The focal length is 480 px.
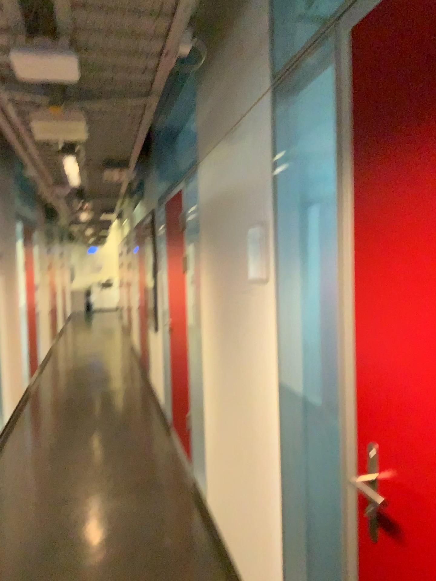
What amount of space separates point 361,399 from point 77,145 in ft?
7.60

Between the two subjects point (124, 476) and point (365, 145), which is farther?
point (124, 476)

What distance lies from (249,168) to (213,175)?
66cm

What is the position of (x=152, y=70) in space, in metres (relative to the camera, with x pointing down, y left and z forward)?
(-0.85, 0.26, 1.93)

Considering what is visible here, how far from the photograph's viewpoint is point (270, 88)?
1.65 metres

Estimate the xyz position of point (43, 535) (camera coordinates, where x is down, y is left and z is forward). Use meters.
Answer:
(1.45, 1.00, 2.79)

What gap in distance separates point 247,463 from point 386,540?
1085 mm

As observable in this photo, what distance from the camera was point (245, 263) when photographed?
2.01 meters

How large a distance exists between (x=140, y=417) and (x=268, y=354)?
3.41 m

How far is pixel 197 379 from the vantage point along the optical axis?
3.16 meters

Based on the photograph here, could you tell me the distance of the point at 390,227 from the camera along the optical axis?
3.32 feet

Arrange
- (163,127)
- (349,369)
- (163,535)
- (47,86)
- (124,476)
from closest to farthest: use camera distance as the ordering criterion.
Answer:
(349,369) < (47,86) < (163,535) < (124,476) < (163,127)

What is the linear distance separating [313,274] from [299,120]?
532 millimetres

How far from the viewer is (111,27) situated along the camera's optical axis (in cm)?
159

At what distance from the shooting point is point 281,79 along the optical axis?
1625mm

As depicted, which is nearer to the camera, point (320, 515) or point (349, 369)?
point (349, 369)

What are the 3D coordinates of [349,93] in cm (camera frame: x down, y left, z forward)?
(-46, -32, 116)

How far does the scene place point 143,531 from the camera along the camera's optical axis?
279cm

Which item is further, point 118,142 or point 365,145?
point 118,142

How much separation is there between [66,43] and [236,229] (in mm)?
969

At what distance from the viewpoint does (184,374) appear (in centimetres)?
380

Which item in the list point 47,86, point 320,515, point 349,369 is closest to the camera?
point 349,369

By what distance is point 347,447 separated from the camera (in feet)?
4.13
